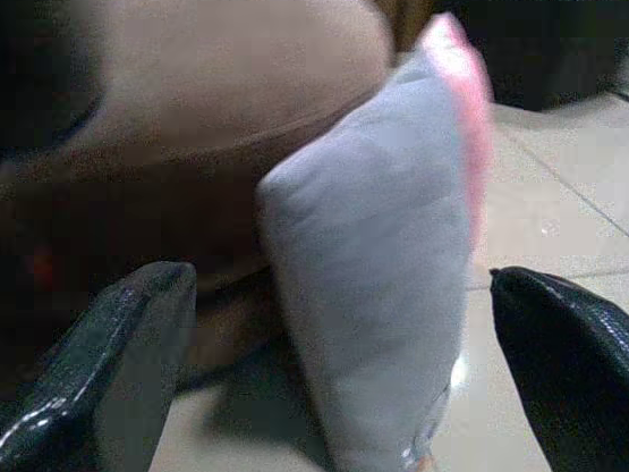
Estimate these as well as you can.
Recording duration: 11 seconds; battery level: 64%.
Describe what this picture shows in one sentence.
A pale grey and pink pillow stands on end between two dark gripper fingers, above a light tiled floor and beside a large brown object.

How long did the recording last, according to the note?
11 seconds

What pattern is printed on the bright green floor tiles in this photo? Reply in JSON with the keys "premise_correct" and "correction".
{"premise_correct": false, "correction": "The floor tiles are pale, off-white or beige, not bright green."}

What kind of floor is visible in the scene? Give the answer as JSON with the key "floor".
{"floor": "pale, shiny tiles"}

Let me check the distance from the spot at pixel (339, 372) to the grey pillow seen at (380, 283).
3.9 inches

